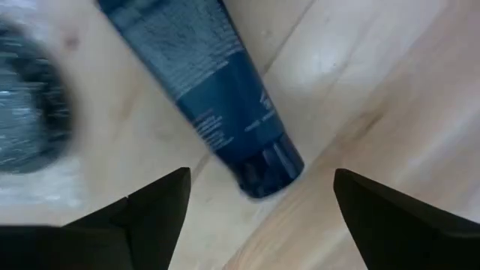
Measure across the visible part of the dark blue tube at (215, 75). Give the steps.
Actual size ≈ 3.2 cm
Endpoints: (177, 105), (246, 52)
Size in pixels = sqrt((246 - 177)^2 + (105 - 52)^2) = 87 px
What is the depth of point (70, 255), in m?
0.042
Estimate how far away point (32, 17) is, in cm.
9.6
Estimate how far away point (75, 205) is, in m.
0.127
